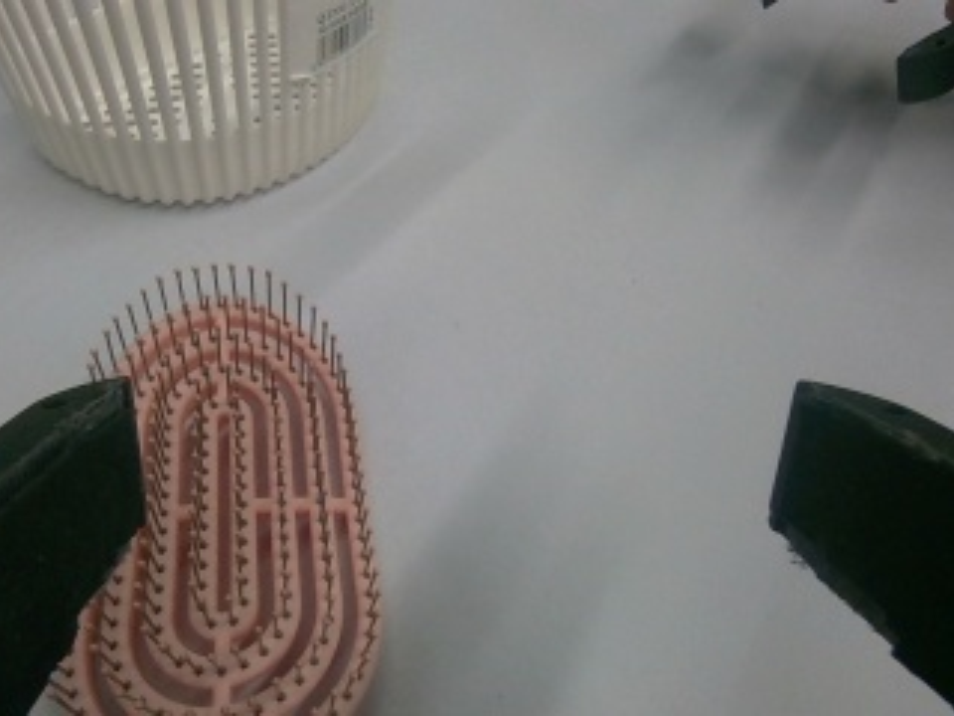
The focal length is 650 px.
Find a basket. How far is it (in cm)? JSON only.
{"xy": [186, 99], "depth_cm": 19.6}
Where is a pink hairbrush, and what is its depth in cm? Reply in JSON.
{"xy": [231, 622], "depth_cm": 14.4}
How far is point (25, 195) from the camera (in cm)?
23.2
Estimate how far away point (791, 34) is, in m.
0.367
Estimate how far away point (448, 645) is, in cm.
16.1
